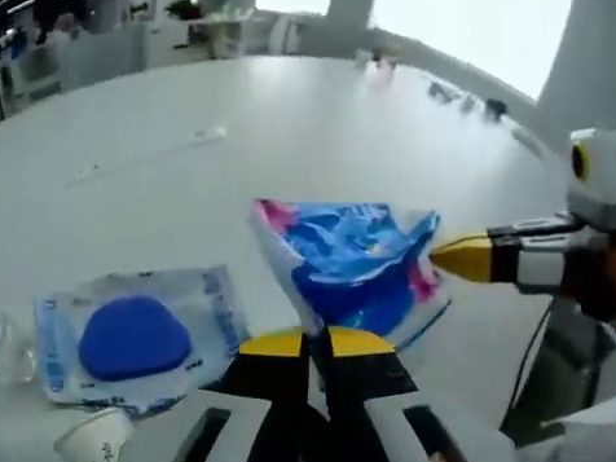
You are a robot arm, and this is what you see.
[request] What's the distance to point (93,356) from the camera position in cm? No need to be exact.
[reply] around 16 cm
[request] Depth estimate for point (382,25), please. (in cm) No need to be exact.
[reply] around 197 cm
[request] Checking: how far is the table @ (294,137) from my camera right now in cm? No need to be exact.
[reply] around 48 cm
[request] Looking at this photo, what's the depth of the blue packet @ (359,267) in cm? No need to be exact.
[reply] around 14 cm
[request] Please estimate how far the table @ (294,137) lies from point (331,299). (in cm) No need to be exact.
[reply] around 41 cm
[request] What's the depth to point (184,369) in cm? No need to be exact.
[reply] around 19 cm
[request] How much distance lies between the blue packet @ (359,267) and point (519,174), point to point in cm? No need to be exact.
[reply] around 77 cm
